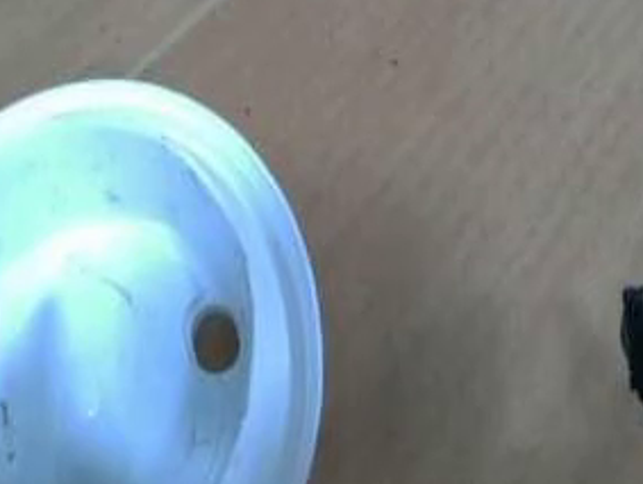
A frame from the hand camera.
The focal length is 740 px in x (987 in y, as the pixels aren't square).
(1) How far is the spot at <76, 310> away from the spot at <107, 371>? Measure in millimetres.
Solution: 12 mm or so.
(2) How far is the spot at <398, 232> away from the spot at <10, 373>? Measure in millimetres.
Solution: 84 mm or so.
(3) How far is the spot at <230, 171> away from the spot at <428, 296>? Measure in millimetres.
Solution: 46 mm or so.
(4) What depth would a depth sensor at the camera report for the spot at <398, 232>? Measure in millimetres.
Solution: Roughly 162 mm from the viewpoint.
